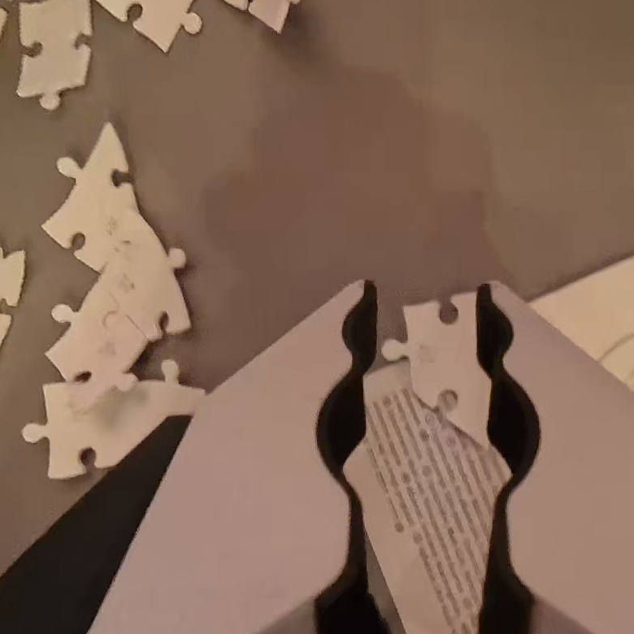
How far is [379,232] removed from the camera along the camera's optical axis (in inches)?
7.19

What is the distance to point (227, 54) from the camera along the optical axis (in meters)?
0.205

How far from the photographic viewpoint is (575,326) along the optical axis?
158 millimetres

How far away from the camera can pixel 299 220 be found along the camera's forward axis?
193mm

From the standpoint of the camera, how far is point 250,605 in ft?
0.226

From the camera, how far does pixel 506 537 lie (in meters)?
0.072

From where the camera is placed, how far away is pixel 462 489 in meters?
0.167

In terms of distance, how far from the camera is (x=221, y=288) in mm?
201

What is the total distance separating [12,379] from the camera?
22.8 cm

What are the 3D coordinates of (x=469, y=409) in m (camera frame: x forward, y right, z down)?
(0.167, 0.042, 0.025)
